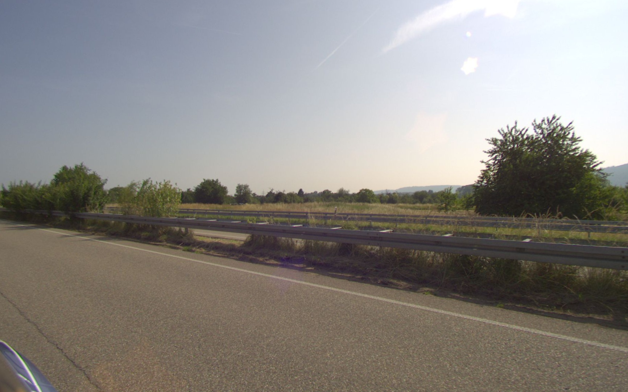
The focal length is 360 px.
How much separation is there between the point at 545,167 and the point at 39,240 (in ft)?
129

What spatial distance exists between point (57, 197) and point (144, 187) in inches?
472

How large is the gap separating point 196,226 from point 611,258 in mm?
10281

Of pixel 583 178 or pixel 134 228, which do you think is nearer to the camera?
pixel 134 228

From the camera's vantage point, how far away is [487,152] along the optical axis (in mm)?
41157

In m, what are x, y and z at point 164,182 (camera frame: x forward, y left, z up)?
(14.21, 5.88, 0.51)

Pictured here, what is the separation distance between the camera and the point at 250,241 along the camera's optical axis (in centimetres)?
1260

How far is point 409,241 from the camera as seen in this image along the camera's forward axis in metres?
6.88

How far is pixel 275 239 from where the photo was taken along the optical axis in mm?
9823

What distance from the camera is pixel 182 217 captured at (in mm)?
13668

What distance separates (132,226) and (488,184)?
35.8 metres

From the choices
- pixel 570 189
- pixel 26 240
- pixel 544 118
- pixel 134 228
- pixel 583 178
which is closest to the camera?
pixel 26 240

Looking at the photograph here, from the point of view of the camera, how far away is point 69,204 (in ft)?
64.3

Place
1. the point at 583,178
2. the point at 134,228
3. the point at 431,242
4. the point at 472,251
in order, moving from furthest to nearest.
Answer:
1. the point at 583,178
2. the point at 134,228
3. the point at 431,242
4. the point at 472,251

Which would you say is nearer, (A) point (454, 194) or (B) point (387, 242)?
(B) point (387, 242)

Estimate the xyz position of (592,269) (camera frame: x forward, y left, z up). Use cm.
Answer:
(529, -405, -104)

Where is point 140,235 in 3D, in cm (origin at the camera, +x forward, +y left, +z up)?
(1388, 664, -148)

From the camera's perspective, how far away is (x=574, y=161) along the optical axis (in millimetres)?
35311

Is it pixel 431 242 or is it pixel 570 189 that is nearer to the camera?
pixel 431 242

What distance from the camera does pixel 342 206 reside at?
55.5 metres

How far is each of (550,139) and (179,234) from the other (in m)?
37.7

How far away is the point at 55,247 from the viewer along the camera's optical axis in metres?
11.2

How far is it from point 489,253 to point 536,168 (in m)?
32.2
